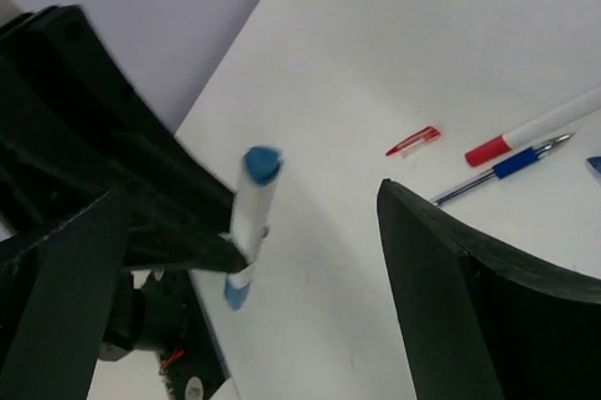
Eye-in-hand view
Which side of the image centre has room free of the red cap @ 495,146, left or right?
left

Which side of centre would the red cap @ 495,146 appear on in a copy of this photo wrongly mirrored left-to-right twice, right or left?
right

